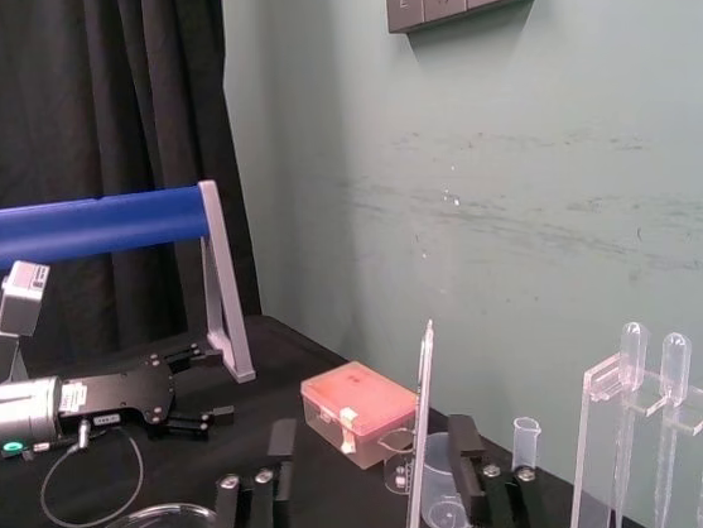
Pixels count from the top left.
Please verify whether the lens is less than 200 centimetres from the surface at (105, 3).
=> yes
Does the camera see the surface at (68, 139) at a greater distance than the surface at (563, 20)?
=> yes
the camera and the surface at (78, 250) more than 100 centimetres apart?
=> no
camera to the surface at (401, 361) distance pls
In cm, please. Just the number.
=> 110.0
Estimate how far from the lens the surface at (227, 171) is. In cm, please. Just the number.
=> 101.3
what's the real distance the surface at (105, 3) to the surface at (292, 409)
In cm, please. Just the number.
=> 92.6
